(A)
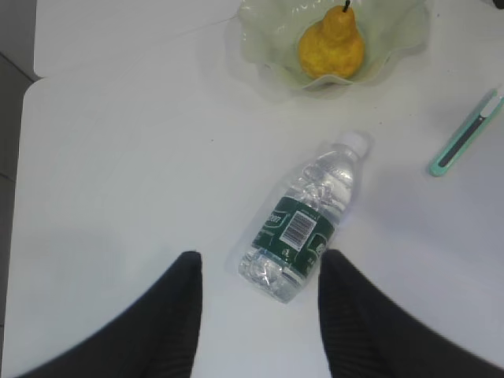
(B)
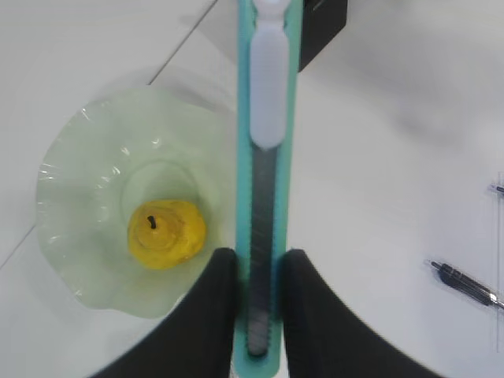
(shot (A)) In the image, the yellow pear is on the right.
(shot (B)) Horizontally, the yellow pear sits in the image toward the left.
